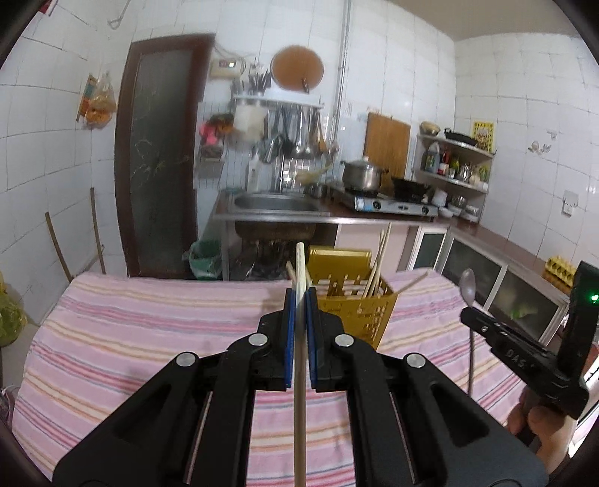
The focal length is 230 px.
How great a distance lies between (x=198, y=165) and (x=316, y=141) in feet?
2.663

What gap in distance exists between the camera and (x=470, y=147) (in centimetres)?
140.0

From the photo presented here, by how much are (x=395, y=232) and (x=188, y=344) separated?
4.369 feet

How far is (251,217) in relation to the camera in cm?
101.3

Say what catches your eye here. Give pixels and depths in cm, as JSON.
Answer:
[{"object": "counter", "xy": [150, 337], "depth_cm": 31.2}, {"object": "chopstick", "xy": [300, 270], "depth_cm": 13.0}, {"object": "yellow slotted basket", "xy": [359, 304], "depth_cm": 31.1}]

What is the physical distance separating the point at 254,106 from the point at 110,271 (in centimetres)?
171.8

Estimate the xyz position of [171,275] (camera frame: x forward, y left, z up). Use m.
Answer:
(1.652, 1.039, -0.305)

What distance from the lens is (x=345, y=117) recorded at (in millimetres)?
1512

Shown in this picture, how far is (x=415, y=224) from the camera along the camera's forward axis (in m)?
1.310

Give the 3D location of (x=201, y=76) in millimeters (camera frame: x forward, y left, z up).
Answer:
(1156, 652, 1069)

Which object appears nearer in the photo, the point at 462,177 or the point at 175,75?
the point at 175,75

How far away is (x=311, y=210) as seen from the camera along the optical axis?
1219 mm

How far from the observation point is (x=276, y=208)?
3.878ft

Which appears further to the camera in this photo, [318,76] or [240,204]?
[318,76]

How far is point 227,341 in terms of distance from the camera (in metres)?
0.351

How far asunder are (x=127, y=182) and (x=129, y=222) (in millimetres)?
299

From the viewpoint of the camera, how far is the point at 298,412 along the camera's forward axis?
0.302 feet

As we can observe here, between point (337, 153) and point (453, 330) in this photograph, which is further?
point (337, 153)
